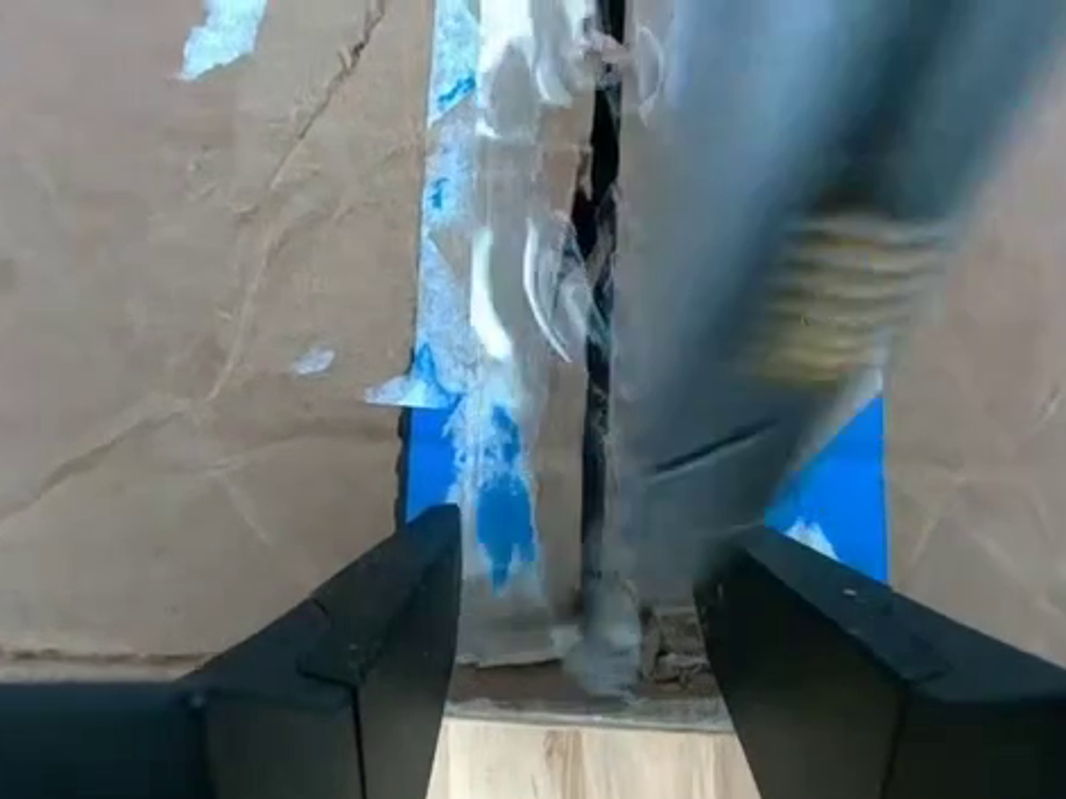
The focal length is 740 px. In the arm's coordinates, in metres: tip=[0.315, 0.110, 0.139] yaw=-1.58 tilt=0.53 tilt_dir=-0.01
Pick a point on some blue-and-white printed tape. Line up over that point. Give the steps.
Blue-and-white printed tape: pixel (492, 490)
Going straight down, the gripper lands at: (584, 542)
Error right in the image ≈ -0.014 m
Error up in the image ≈ 0.007 m
Image right, in the arm's axes = (cos(yaw), sin(yaw)) = (cos(-1.58), sin(-1.58)) = (-0.009, -1.000)
Image up, in the arm's axes = (-sin(yaw), cos(yaw)) = (1.000, -0.009)
Move = error right × image right + error up × image up = -0.014 × (-0.009, -1.000) + 0.007 × (1.000, -0.009) = (0.007, 0.014) m
Goal = tip + move = (0.315, 0.110) + (0.007, 0.014) = (0.322, 0.124) m
Length of the move = √(0.007² + 0.014²) = 0.016 m
Already lined up (within 0.02 m)? 0.016 < 0.02, so yes
